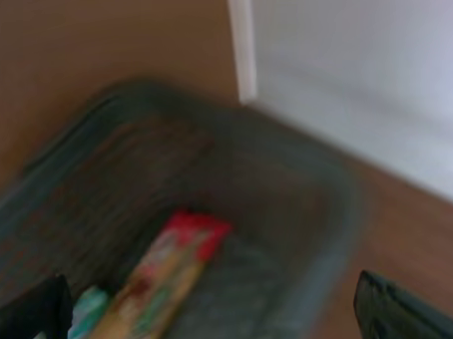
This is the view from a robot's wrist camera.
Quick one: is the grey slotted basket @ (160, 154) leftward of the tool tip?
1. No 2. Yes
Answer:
2
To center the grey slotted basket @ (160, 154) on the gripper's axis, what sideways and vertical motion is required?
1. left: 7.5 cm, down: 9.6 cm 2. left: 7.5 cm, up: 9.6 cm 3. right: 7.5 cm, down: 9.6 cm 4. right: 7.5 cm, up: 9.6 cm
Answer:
1
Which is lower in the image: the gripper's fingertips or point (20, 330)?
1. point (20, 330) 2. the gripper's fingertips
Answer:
1
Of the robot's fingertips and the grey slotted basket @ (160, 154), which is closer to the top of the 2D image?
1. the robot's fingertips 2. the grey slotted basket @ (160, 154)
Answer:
2
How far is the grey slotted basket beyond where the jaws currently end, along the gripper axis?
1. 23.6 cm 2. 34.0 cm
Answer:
2
